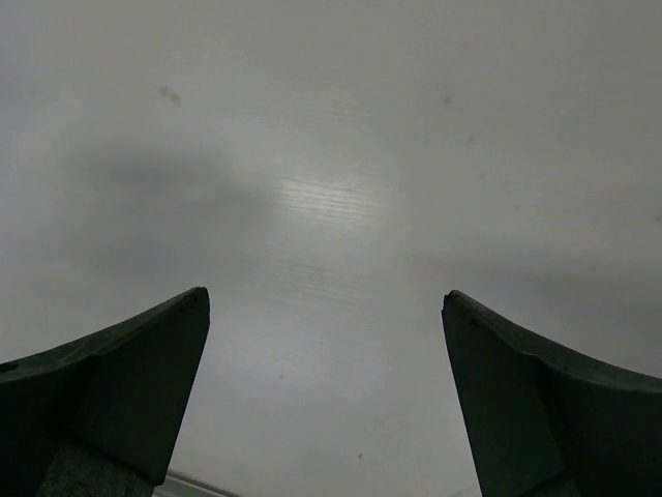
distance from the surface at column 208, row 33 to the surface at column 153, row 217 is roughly 18.6 cm
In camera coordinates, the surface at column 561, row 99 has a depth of 30.4 cm.
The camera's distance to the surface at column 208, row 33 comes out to 37.8 cm.
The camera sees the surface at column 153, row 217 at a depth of 41.0 cm.
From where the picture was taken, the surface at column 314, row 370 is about 37.6 cm away.
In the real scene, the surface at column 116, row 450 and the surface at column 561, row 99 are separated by 34.3 cm, point to point.
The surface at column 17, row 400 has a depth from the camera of 6.2 cm.
